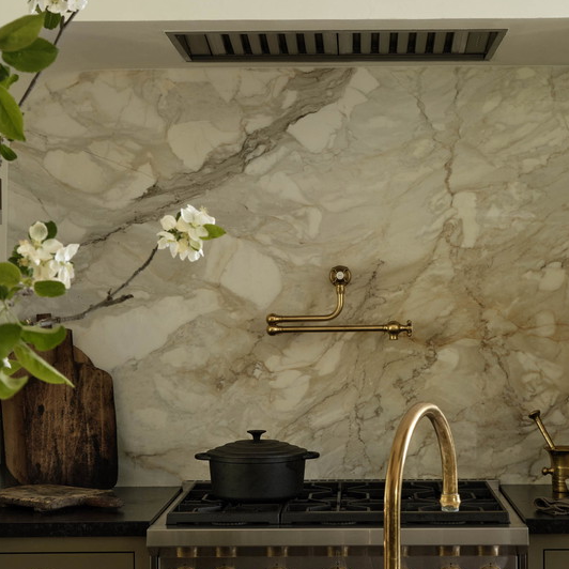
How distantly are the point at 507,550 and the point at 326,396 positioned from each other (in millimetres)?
868

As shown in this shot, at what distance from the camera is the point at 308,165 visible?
11.5ft

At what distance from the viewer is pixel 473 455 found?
346 centimetres

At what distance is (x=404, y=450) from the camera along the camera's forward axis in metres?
1.27

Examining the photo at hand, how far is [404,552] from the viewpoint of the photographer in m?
2.79

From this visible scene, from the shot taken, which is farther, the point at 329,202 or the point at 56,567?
the point at 329,202

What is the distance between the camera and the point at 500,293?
137 inches

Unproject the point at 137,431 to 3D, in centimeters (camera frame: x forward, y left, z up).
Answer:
(354, 45, -45)

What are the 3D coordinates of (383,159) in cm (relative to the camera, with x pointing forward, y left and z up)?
(350, -30, 38)

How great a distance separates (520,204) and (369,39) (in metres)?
0.71

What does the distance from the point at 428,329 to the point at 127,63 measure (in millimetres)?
1191

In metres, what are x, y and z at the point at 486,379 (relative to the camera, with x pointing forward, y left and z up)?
(3.46, -0.61, -0.29)

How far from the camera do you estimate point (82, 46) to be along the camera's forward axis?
316 centimetres

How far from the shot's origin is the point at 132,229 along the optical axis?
3.53 metres

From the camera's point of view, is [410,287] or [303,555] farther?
[410,287]

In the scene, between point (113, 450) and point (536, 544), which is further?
point (113, 450)

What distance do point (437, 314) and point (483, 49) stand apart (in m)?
0.80

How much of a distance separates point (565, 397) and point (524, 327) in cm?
24

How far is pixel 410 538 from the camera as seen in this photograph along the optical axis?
2.81 metres

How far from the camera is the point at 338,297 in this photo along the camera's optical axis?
11.4ft

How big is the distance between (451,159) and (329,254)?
1.53ft
